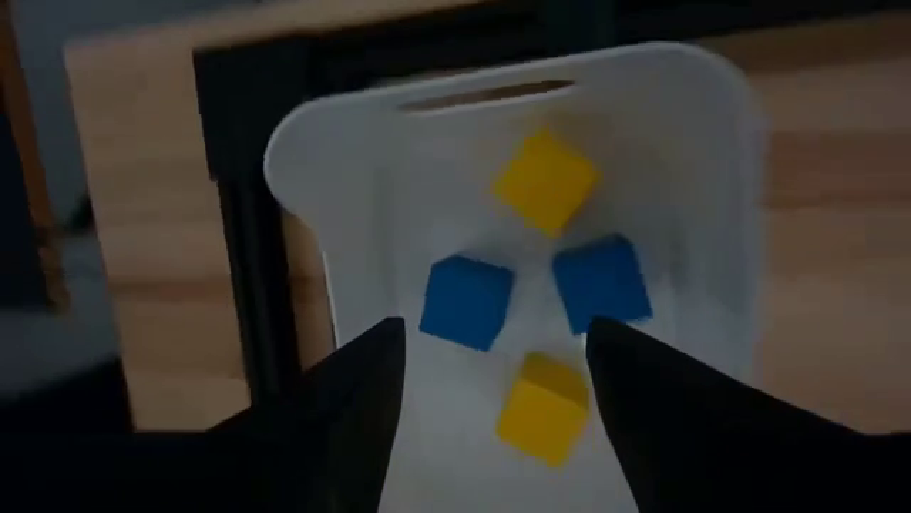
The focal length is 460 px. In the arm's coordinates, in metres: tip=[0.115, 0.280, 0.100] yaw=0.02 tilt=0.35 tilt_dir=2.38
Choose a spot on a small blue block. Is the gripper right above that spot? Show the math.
Small blue block: at (470, 285)
Going straight down, the gripper lands at: (540, 277)
Error right in the picture ~ -0.026 m
Error up in the picture ~ 0.000 m
Picture right, in the arm's axes = (cos(yaw), sin(yaw)) = (cos(0.02), sin(0.02)) = (1.000, 0.020)
Picture up, in the arm's axes = (-sin(yaw), cos(yaw)) = (-0.020, 1.000)
Move = error right * picture right + error up * picture up = -0.026 * (1.000, 0.020) + 0.000 * (-0.020, 1.000) = (-0.026, -0.001) m
Goal = tip + move = (0.115, 0.280) + (-0.026, -0.001) = (0.089, 0.279) m
Distance to move = sqrt((-0.026)**2 + (-0.001)**2) = 0.026 m
Lined up (within 0.02 m)? 0.026 >= 0.02, so no
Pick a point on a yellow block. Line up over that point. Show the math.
Yellow block: at (545, 411)
Going straight down, the gripper lands at: (540, 277)
Error right in the picture ~ 0.006 m
Error up in the picture ~ -0.050 m
Picture right, in the arm's axes = (cos(yaw), sin(yaw)) = (cos(0.02), sin(0.02)) = (1.000, 0.020)
Picture up, in the arm's axes = (-sin(yaw), cos(yaw)) = (-0.020, 1.000)
Move = error right * picture right + error up * picture up = 0.006 * (1.000, 0.020) + (-0.050) * (-0.020, 1.000) = (0.007, -0.050) m
Goal = tip + move = (0.115, 0.280) + (0.007, -0.050) = (0.122, 0.230) m
Distance to move = sqrt(0.007**2 + (-0.050)**2) = 0.050 m
Already lined up (within 0.02 m)? 0.050 >= 0.02, so no
